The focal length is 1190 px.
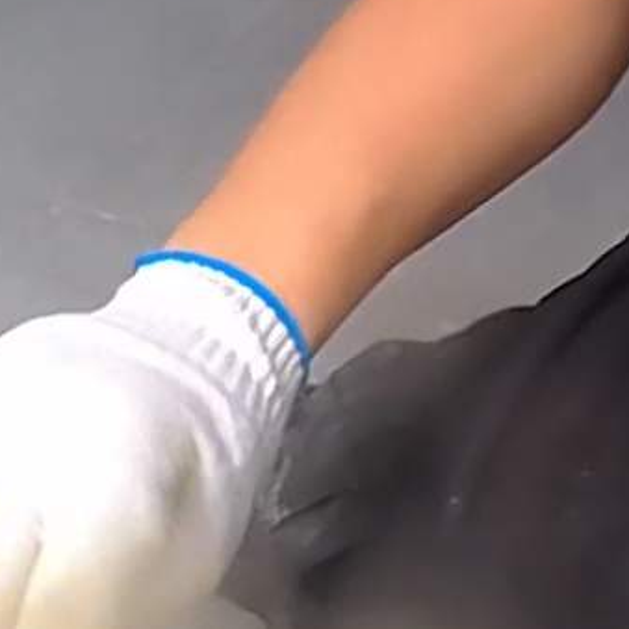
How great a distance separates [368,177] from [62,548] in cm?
15.7

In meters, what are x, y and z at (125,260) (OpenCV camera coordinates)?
(-0.248, -0.070, 1.553)

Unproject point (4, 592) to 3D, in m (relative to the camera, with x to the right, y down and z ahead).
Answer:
(-0.073, 0.065, 0.268)

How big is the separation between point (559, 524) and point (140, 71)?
4.243ft

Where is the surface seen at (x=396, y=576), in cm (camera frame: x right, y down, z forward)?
(3.1, 9.9, 44.5)

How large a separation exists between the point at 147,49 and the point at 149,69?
0.026m

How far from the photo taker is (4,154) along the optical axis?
150.5 centimetres

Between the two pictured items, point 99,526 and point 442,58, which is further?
point 442,58

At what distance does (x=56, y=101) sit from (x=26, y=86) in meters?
0.042

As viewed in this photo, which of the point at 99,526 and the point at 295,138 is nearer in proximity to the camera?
the point at 99,526

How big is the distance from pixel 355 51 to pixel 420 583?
0.189 m

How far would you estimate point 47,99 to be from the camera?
1.536 m

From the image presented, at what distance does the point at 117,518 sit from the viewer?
27.4 centimetres

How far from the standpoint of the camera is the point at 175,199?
1.568 metres

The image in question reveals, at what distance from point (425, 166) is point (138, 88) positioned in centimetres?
124.7

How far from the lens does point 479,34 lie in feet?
1.272

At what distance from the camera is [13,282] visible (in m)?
1.511

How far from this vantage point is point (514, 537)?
1.308 feet

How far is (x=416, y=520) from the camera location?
458mm

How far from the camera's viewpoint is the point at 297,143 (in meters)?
0.381
